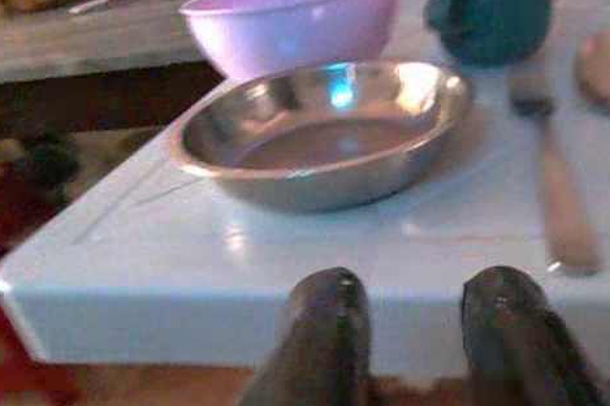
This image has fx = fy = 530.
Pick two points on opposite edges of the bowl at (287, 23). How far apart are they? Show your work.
Real size ≈ 12.2 cm
Opposite edges: (195, 39), (395, 6)
Size in the image = √((395 − 195)² + (39 − 6)²) = 203 px
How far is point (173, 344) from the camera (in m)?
0.19
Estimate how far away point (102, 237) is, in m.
0.24
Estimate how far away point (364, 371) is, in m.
0.08
